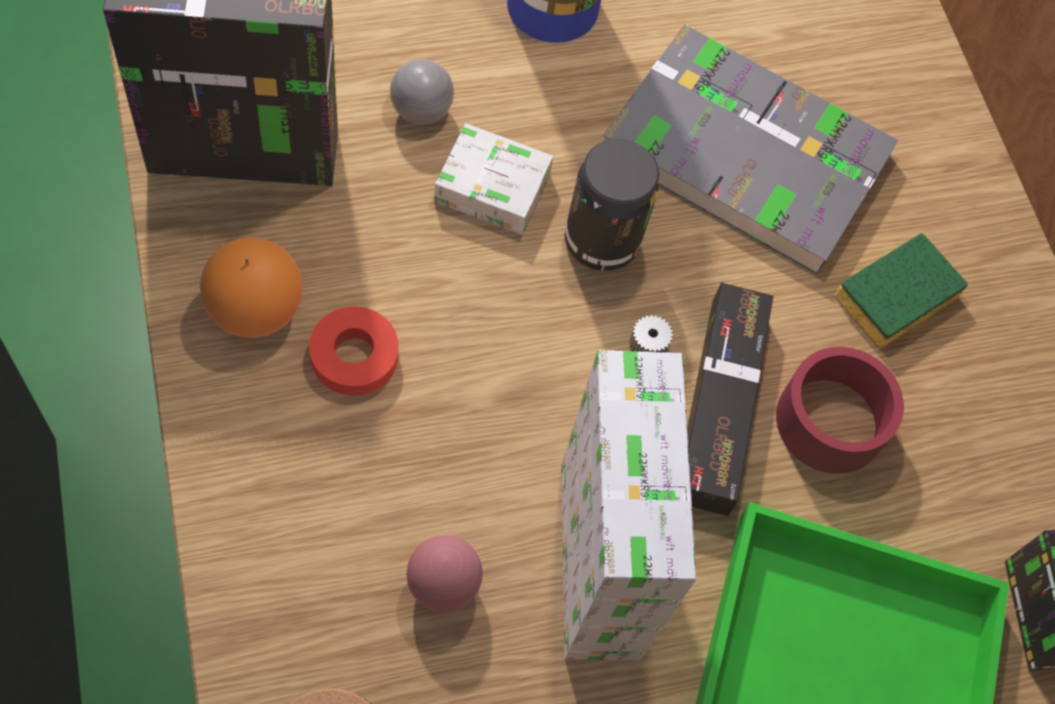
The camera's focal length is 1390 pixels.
camera-to-box at (493, 179) distance:
46.8 inches
depth of the book at (752, 147):
48.5 inches
camera range to the point at (702, 680):
40.7 inches
the point at (586, 556) vs the ball at (421, 91) closest:
the point at (586, 556)
depth of the point at (678, 208):
48.3 inches
distance from the book at (752, 147) to the box at (493, 179):
9.3 inches
